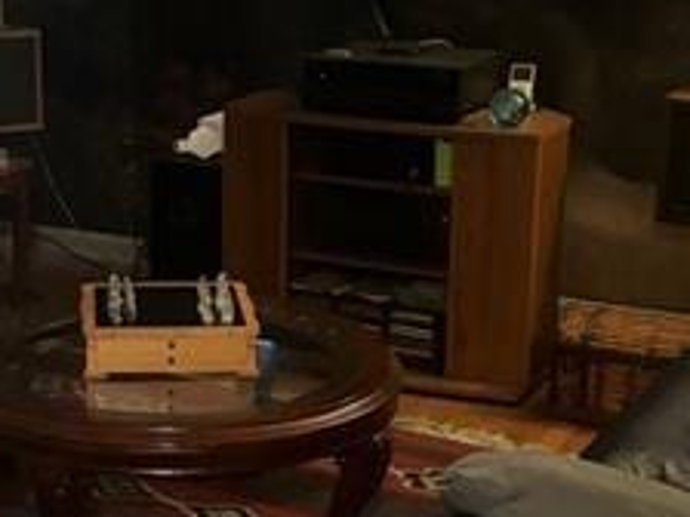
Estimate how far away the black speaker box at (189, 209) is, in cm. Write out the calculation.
Edges: (185, 155), (185, 280)
True size ≈ 37.7 cm
Size in pixels = 280 − 155 = 125 px
Focal length ≈ 1700 px
Depth = focal length × true size / size in pixels = 1700 × 37.7 / 125 = 512.7 cm
